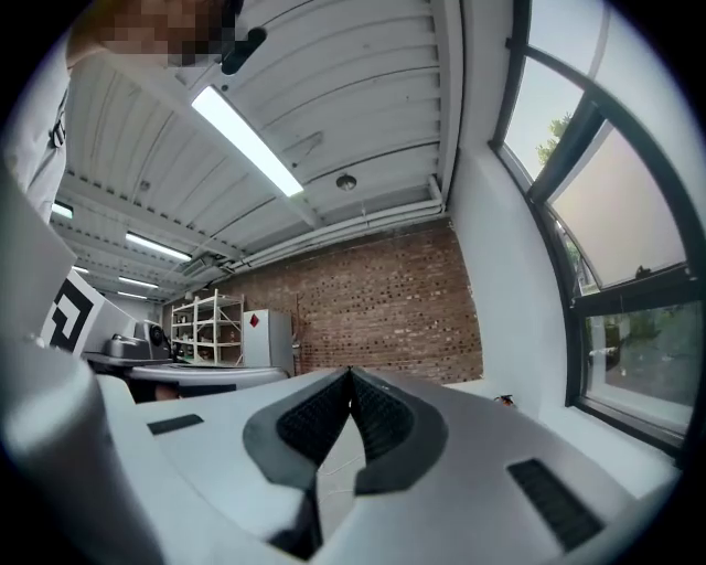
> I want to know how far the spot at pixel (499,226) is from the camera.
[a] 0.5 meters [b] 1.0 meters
[b] 1.0 meters
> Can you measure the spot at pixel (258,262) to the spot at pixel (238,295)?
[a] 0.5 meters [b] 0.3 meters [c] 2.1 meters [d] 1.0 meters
[d] 1.0 meters
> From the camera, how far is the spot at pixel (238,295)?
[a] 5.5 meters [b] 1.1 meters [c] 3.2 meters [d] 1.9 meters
[c] 3.2 meters
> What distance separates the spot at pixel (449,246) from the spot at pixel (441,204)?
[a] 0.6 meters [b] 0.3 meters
[a] 0.6 meters
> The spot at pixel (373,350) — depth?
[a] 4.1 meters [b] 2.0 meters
[b] 2.0 meters
